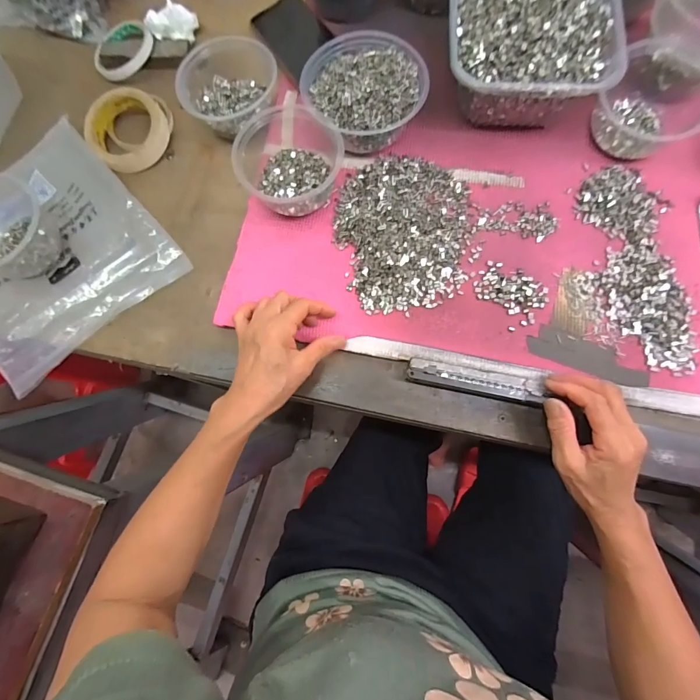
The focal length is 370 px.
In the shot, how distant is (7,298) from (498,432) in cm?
58.3

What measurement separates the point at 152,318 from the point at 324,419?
70.0 centimetres

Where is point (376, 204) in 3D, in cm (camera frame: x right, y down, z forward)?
(3.0, -16.6, 42.4)

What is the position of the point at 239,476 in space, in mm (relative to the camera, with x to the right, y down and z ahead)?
(-236, 271, 793)

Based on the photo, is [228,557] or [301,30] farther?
[228,557]

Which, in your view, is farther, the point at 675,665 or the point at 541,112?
the point at 541,112

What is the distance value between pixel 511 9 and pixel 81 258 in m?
0.56

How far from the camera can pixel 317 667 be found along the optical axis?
0.24 meters

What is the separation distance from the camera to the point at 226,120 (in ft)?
1.47

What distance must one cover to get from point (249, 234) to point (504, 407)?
345 mm

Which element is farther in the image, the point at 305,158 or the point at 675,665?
the point at 305,158

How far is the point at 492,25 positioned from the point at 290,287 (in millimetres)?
349

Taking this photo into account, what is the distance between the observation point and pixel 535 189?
0.43 m

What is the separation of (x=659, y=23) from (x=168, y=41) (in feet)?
1.92

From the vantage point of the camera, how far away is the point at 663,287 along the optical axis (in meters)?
0.39

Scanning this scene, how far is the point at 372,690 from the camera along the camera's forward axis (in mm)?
233

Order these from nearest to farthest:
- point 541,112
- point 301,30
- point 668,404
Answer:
point 668,404 → point 541,112 → point 301,30

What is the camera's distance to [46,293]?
43.7cm

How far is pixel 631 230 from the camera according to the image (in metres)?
0.41

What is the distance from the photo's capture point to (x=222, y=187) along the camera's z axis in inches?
18.27

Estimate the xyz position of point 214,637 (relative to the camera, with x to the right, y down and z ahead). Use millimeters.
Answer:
(-311, 658, 847)

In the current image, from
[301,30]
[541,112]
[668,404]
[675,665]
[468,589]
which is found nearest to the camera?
[675,665]

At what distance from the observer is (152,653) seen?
244 mm
